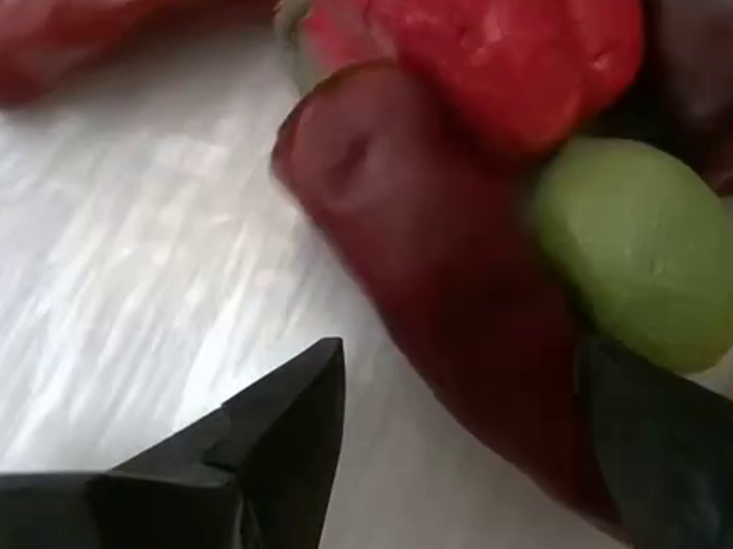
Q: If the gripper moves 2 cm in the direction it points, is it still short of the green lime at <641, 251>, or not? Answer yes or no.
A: no
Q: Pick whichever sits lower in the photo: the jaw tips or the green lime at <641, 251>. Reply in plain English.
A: In the photo, the jaw tips appear lower than the green lime at <641, 251>.
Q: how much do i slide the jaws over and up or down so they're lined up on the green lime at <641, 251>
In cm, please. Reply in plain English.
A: 3.7 cm to the right and 2.1 cm up in the end effector's frame.
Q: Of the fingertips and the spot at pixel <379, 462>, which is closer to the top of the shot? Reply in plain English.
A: The fingertips are closer to the top edge than the spot at pixel <379, 462>.
